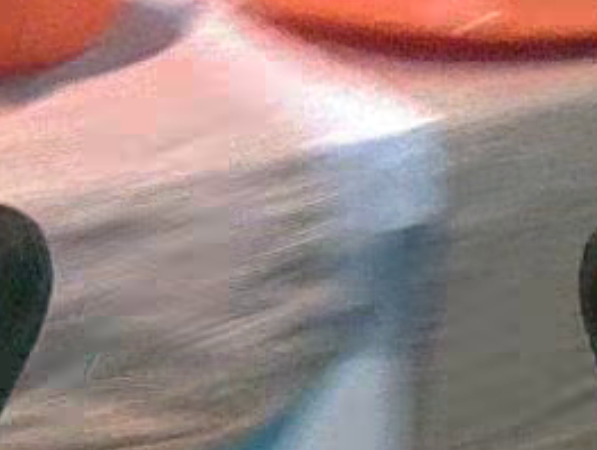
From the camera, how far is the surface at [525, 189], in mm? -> 317 millimetres
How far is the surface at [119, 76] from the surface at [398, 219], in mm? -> 120 millimetres
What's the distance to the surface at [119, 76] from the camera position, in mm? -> 342 millimetres
